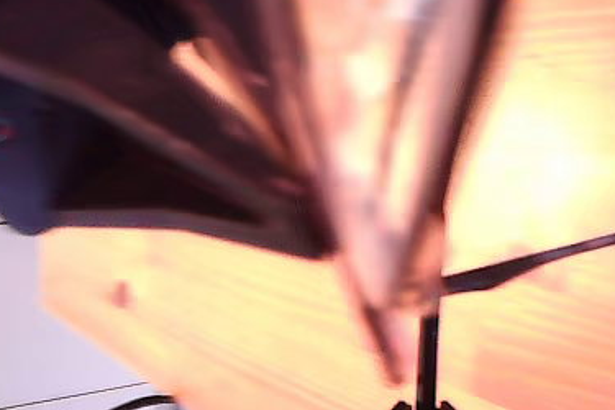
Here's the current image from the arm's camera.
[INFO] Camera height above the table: 20.3 cm
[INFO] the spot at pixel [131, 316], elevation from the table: 0.0 cm
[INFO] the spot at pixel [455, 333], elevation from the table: 0.0 cm
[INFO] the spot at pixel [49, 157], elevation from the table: 16.1 cm
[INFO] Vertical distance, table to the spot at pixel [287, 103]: 15.3 cm
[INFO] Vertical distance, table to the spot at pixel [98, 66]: 16.8 cm
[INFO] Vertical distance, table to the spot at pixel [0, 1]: 17.5 cm
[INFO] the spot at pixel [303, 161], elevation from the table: 15.3 cm
